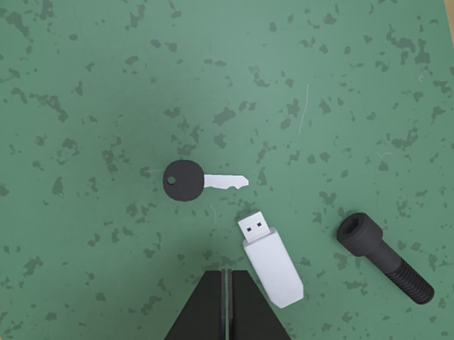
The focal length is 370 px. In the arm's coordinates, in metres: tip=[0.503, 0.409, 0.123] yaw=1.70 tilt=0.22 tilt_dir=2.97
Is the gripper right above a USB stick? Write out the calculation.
USB stick: pixel (270, 260)
Going straight down, the gripper lands at: (218, 232)
Gap right in the image ≈ 0.025 m
Gap up in the image ≈ -0.010 m
Image right, in the arm's axes = (cos(yaw), sin(yaw)) = (cos(1.70), sin(1.70)) = (-0.129, 0.992)
Image up, in the arm's axes = (-sin(yaw), cos(yaw)) = (-0.992, -0.129)
Move = gap right × image right + gap up × image up = 0.025 × (-0.129, 0.992) + (-0.010) × (-0.992, -0.129) = (0.007, 0.026) m
New position = tip + move = (0.503, 0.409) + (0.007, 0.026) = (0.510, 0.435) m
Length of the move = √(0.007² + 0.026²) = 0.027 m
Lined up (within 0.02 m)? 0.027 ≥ 0.02, so no
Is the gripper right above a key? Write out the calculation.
Key: pixel (195, 181)
Going straight down, the gripper lands at: (218, 232)
Gap right in the image ≈ -0.010 m
Gap up in the image ≈ 0.027 m
Image right, in the arm's axes = (cos(yaw), sin(yaw)) = (cos(1.70), sin(1.70)) = (-0.129, 0.992)
Image up, in the arm's axes = (-sin(yaw), cos(yaw)) = (-0.992, -0.129)
Move = gap right × image right + gap up × image up = -0.010 × (-0.129, 0.992) + 0.027 × (-0.992, -0.129) = (-0.025, -0.013) m
New position = tip + move = (0.503, 0.409) + (-0.025, -0.013) = (0.478, 0.396) m
Length of the move = √((-0.025)² + (-0.013)²) = 0.028 m
Lined up (within 0.02 m)? 0.028 ≥ 0.02, so no
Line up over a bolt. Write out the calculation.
Bolt: pixel (382, 255)
Going straight down, the gripper lands at: (218, 232)
Gap right in the image ≈ 0.076 m
Gap up in the image ≈ -0.008 m
Image right, in the arm's axes = (cos(yaw), sin(yaw)) = (cos(1.70), sin(1.70)) = (-0.129, 0.992)
Image up, in the arm's axes = (-sin(yaw), cos(yaw)) = (-0.992, -0.129)
Move = gap right × image right + gap up × image up = 0.076 × (-0.129, 0.992) + (-0.008) × (-0.992, -0.129) = (-0.002, 0.076) m
New position = tip + move = (0.503, 0.409) + (-0.002, 0.076) = (0.501, 0.485) m
Length of the move = √((-0.002)² + 0.076²) = 0.076 m
Lined up before moving (within 0.02 m)? 0.076 ≥ 0.02, so no
